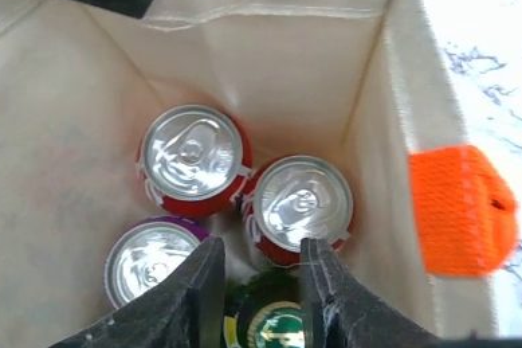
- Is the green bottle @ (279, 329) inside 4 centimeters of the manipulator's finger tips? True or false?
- False.
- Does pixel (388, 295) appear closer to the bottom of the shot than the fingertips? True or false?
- True.
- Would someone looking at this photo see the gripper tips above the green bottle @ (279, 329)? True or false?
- True.
